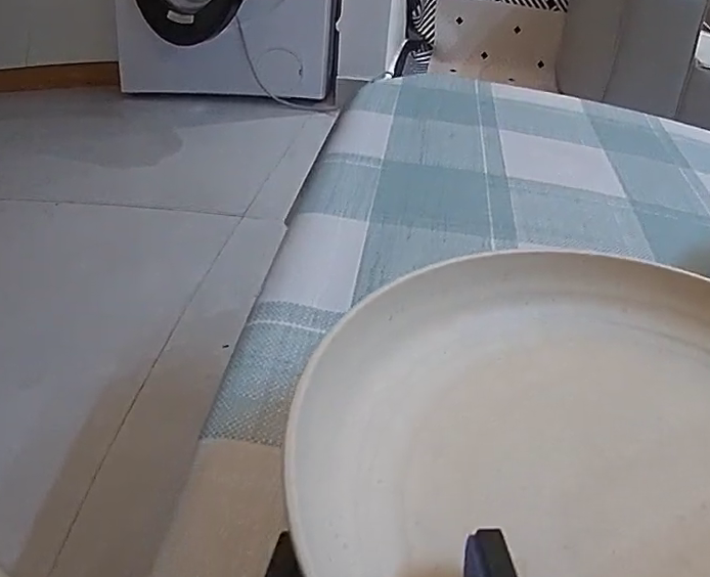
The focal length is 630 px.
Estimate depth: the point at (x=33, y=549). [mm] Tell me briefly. Its depth is about 619 mm.
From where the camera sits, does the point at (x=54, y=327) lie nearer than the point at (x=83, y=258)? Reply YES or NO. YES
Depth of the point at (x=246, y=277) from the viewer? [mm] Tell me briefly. About 1052 mm.
